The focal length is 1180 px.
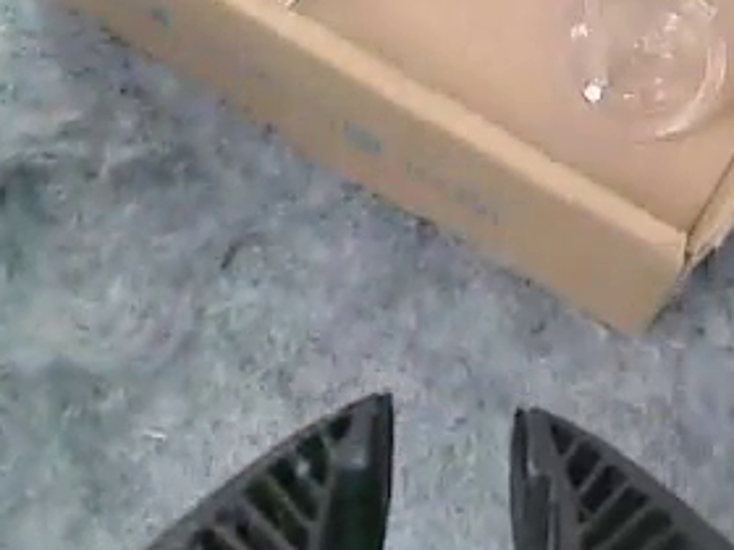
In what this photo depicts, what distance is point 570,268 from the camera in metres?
0.218

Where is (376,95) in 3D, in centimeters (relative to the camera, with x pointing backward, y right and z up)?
(-19.6, 0.2, 3.0)

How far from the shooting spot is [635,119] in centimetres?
25.1

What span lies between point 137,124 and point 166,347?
50 millimetres

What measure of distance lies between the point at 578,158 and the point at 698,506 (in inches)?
3.04

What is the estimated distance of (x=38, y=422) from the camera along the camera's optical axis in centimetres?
24.6

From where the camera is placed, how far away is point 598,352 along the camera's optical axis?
0.772 ft

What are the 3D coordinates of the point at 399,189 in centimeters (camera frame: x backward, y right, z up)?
(-23.6, 0.6, 1.7)

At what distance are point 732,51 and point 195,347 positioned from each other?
13.2 centimetres

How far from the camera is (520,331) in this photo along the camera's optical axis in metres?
0.238

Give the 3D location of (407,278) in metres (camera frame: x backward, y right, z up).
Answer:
(-0.245, 0.008, -0.001)

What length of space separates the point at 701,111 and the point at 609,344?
57 mm

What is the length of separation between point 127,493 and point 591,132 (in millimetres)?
120

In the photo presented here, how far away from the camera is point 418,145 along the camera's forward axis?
8.10 inches

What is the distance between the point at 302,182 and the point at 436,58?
4.1cm

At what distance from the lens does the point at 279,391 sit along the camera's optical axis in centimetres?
24.1

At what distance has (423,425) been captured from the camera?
0.235 metres

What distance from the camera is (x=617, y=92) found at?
0.833 ft
